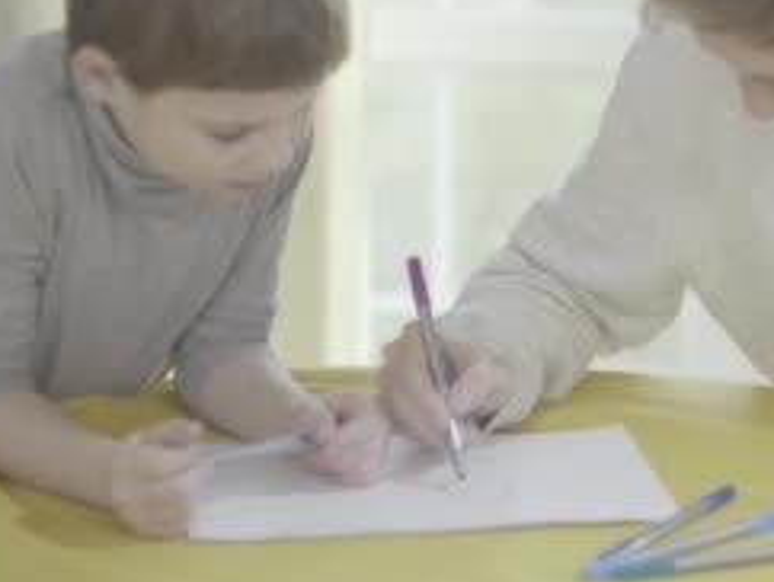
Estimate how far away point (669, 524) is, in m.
1.622
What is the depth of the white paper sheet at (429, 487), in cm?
170.5
